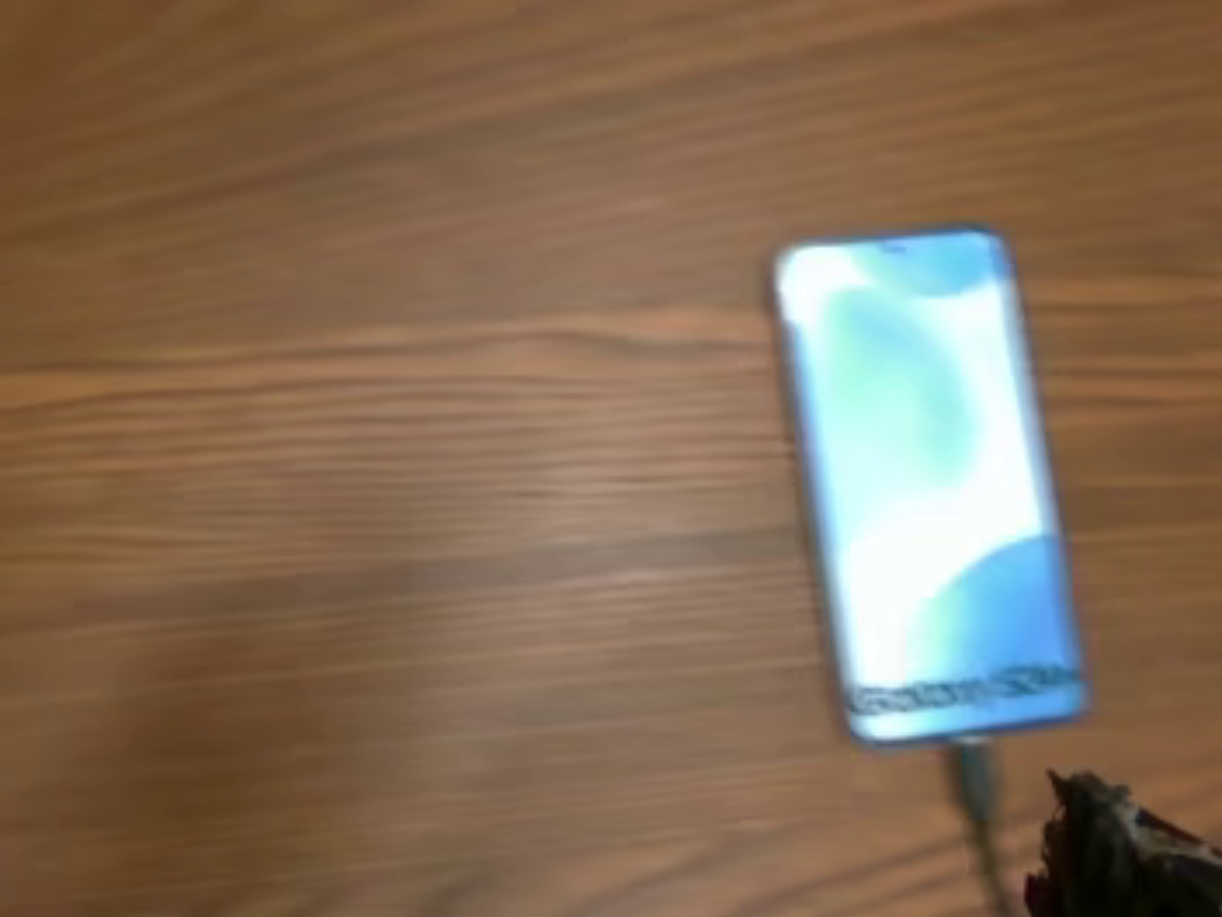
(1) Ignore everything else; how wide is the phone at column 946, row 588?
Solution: 7.7cm.
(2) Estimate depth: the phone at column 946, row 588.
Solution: 34.6cm.
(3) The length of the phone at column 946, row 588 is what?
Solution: 15.7cm.
